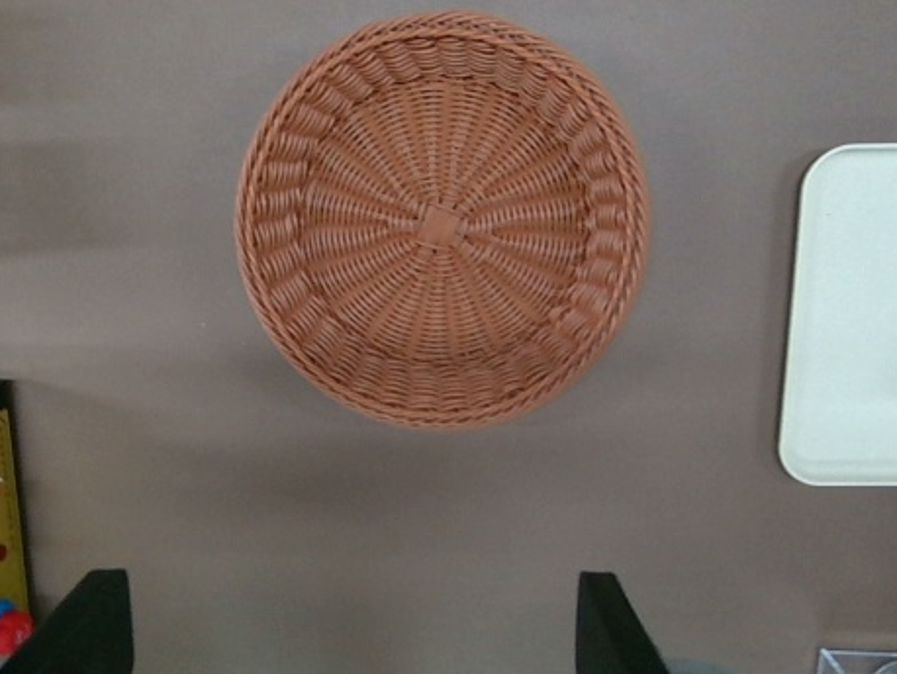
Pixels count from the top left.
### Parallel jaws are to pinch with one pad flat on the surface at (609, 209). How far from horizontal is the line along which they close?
~36°

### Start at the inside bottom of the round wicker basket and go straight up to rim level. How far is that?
~49 mm

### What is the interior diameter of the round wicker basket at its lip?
~274 mm

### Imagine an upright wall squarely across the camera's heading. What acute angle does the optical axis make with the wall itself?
~12°

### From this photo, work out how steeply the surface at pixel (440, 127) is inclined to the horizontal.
~3°

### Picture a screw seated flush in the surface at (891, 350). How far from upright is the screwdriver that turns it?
~0°

